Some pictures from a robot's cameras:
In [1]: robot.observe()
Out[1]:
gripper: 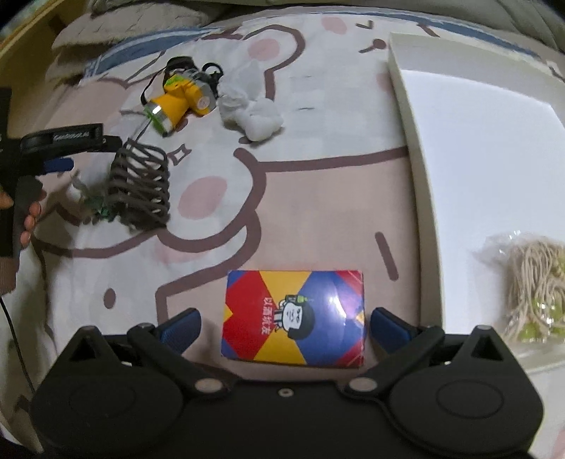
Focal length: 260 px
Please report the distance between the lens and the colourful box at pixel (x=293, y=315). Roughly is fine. 16cm
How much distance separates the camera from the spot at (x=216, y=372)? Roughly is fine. 17cm
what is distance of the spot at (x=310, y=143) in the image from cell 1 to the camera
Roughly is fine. 22cm
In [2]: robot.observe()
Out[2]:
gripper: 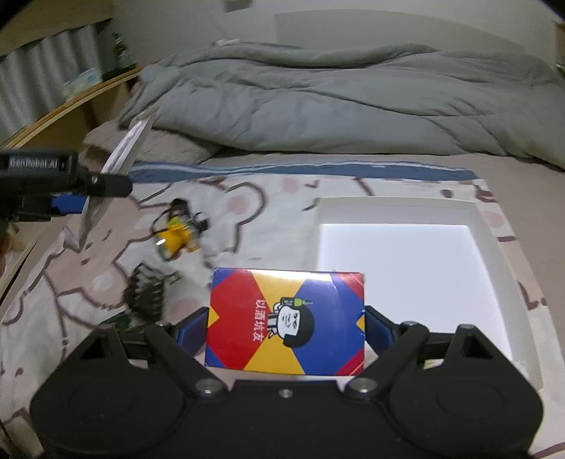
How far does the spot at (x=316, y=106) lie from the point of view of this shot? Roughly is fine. 60cm
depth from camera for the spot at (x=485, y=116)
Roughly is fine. 49cm
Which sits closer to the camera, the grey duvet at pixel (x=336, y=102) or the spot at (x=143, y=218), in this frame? the spot at (x=143, y=218)
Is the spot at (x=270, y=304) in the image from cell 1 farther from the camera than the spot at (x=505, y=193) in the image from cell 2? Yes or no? no
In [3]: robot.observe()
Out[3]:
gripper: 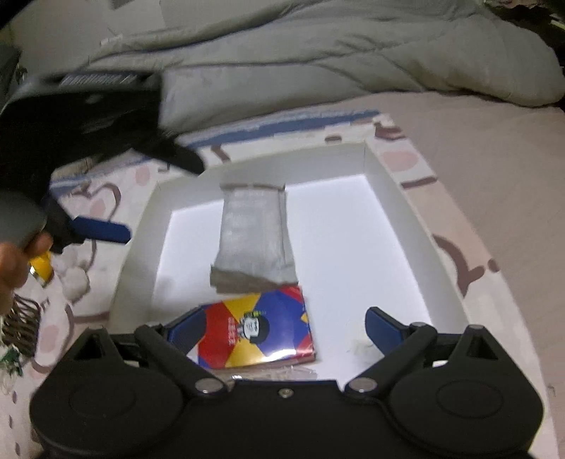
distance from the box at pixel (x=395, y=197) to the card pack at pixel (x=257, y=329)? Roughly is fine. 18cm
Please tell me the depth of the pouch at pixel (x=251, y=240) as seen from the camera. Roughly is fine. 25cm
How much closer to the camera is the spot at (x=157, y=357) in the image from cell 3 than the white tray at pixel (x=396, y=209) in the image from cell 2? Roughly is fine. 33cm
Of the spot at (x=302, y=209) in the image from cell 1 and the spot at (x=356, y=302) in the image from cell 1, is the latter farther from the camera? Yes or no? no
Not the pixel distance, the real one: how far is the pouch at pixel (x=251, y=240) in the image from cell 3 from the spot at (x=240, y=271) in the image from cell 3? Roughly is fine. 4cm
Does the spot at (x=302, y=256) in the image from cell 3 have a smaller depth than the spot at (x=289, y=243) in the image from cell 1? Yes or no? no
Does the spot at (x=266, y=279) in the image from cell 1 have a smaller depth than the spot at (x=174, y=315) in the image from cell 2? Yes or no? yes
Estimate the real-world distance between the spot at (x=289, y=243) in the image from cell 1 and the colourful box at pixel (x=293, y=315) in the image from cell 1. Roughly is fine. 5cm
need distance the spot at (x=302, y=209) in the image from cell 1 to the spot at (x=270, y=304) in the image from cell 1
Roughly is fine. 8cm
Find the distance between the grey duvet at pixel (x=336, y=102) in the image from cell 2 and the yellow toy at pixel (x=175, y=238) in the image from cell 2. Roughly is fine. 50cm
